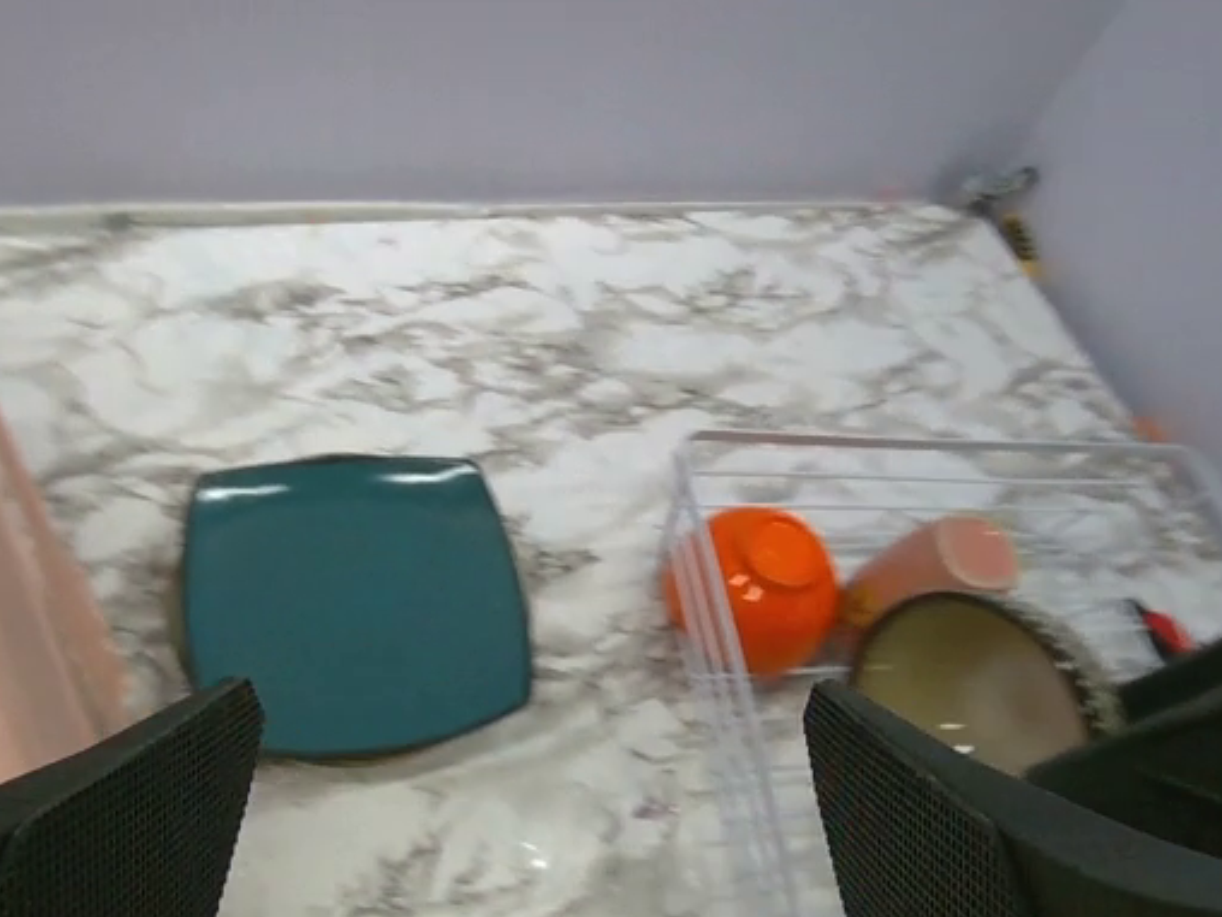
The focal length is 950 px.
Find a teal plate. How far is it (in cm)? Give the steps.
Pixel: (350, 581)
Edges: (182, 629), (519, 584)
Apparent size = √((519 − 182)² + (629 − 584)²) = 340 px
True size ≈ 18.5 cm
Distance = focal length × true size / apparent size = 950 × 18.5 / 340 = 51.7 cm
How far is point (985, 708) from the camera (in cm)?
34.1
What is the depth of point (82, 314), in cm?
62.2
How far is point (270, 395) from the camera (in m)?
0.62
